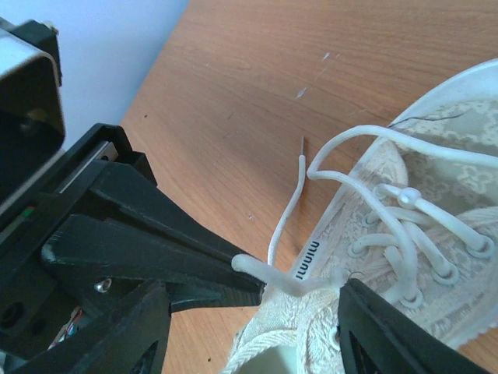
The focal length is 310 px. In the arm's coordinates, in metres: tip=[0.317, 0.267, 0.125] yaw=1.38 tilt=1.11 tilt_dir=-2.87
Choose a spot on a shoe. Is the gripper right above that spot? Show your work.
Shoe: pixel (408, 224)
Where the gripper would land: (328, 308)
Gap right in the picture ≈ 0.034 m
Gap up in the picture ≈ 0.033 m
Picture right, in the arm's axes = (cos(yaw), sin(yaw)) = (cos(1.38), sin(1.38)) = (0.190, 0.982)
Picture up, in the arm's axes = (-sin(yaw), cos(yaw)) = (-0.982, 0.190)
Move = gap right × picture right + gap up × picture up = 0.034 × (0.190, 0.982) + 0.033 × (-0.982, 0.190) = (-0.026, 0.040) m
Goal = tip + move = (0.317, 0.267) + (-0.026, 0.040) = (0.291, 0.307) m
Distance to move = √((-0.026)² + 0.040²) = 0.048 m
Lined up (within 0.02 m)? 0.048 ≥ 0.02, so no
